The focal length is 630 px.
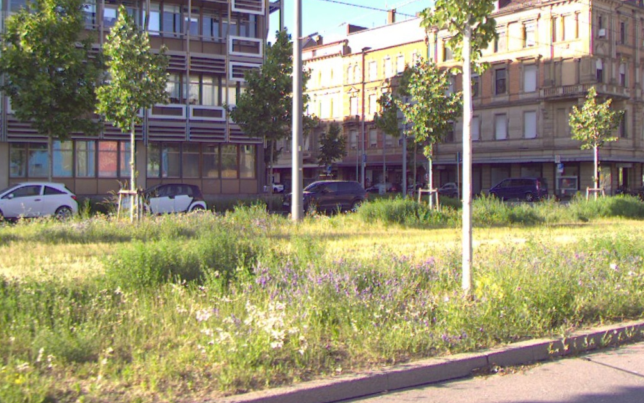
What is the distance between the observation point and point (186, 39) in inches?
1429

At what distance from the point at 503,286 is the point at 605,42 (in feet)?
182

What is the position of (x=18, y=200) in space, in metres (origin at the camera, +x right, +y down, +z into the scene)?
(-11.13, 0.00, 22.30)

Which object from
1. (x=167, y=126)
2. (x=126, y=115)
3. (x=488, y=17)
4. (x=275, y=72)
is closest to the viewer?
(x=488, y=17)

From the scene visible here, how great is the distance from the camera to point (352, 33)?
73.0 m

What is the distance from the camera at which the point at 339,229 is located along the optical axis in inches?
619

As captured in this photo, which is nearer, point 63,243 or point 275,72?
point 63,243

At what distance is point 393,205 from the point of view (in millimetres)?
21302

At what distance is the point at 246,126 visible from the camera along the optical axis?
33.0 metres

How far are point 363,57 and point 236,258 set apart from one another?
2582 inches

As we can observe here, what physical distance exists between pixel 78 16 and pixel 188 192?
850 centimetres

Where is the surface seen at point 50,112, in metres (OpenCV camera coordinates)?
(-12.53, -3.90, 27.94)

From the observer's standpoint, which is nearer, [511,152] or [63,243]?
[63,243]

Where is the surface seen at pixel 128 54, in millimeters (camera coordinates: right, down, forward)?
(-5012, -3648, 15810)

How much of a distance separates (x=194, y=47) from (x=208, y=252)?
100 feet

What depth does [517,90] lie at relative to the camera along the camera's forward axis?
57.8 m

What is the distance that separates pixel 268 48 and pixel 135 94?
628 inches

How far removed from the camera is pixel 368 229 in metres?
16.1

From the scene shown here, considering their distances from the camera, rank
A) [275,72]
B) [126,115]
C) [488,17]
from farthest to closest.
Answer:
[275,72], [126,115], [488,17]

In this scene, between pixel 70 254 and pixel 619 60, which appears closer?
pixel 70 254

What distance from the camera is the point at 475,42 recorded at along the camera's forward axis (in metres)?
7.06

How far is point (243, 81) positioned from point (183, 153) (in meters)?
12.1

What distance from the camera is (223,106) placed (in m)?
37.5
